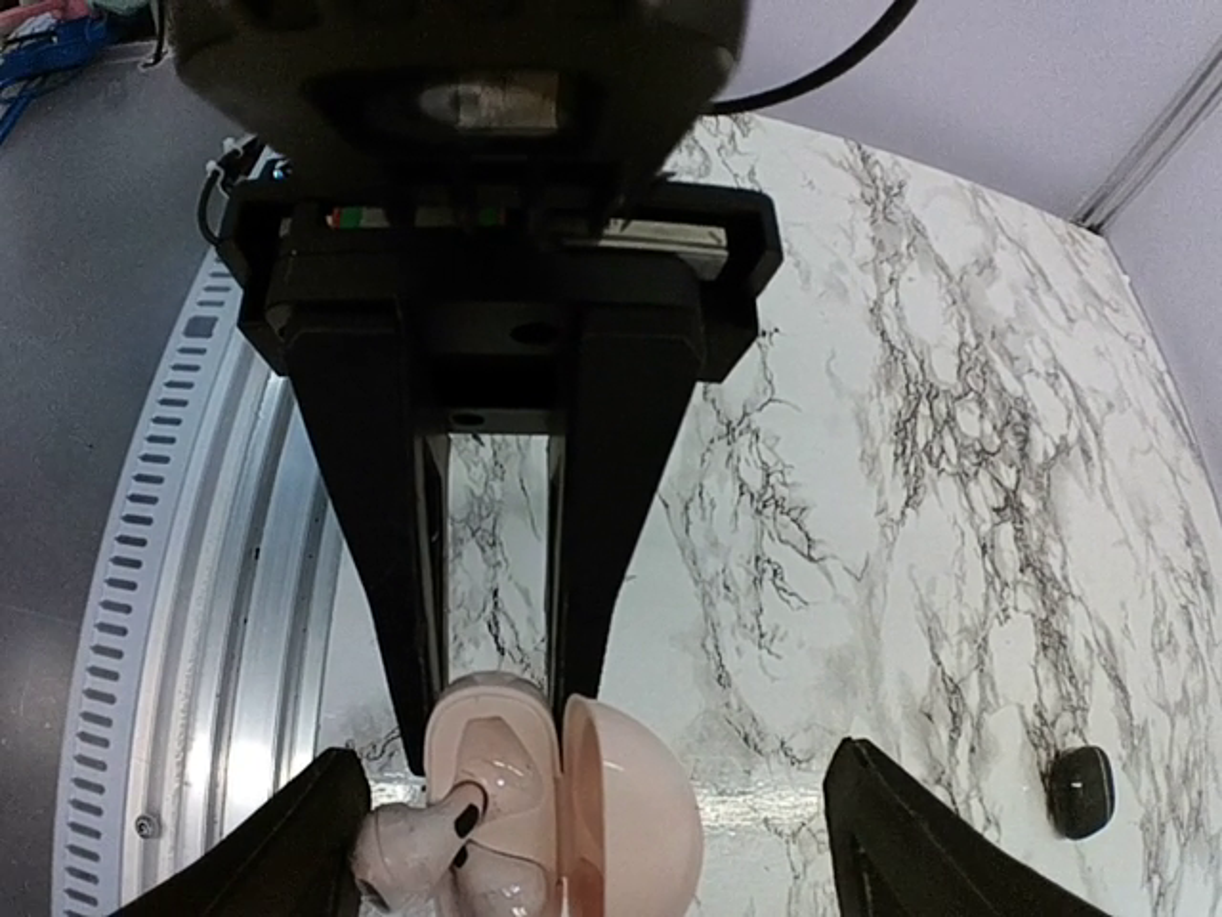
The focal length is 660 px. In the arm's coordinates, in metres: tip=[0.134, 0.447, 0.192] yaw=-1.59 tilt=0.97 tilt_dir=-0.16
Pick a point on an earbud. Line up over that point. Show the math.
Earbud: at (405, 851)
Where the gripper would land: (602, 788)
Gap right in the picture ≈ -0.029 m
Gap up in the picture ≈ -0.010 m
Picture right, in the arm's axes = (cos(yaw), sin(yaw)) = (cos(-1.59), sin(-1.59)) = (-0.019, -1.000)
Picture up, in the arm's axes = (-sin(yaw), cos(yaw)) = (1.000, -0.019)
Move = gap right * picture right + gap up * picture up = -0.029 * (-0.019, -1.000) + (-0.010) * (1.000, -0.019) = (-0.009, 0.029) m
Goal = tip + move = (0.134, 0.447) + (-0.009, 0.029) = (0.125, 0.476) m
Length of the move = sqrt((-0.009)^2 + 0.029^2) = 0.030 m
Already lined up (within 0.02 m)? 0.030 >= 0.02, so no
